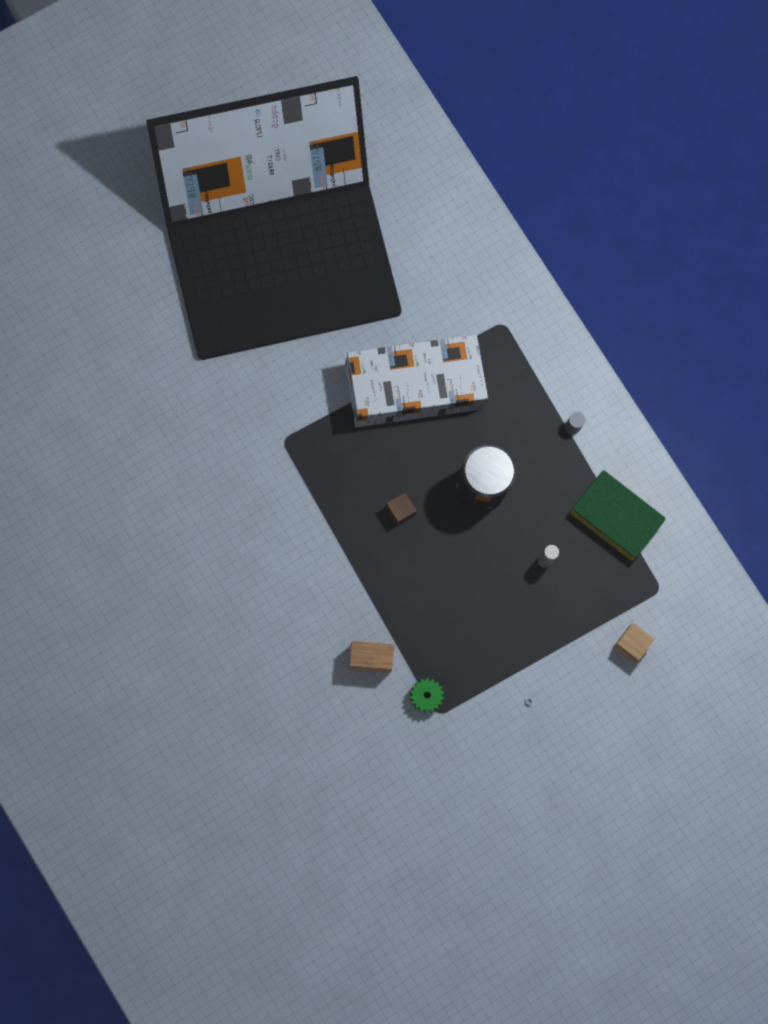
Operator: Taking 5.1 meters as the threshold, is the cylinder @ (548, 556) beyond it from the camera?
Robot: no
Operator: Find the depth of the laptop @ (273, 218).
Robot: Around 3.06 meters.
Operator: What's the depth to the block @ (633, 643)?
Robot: Its depth is about 2.95 meters.
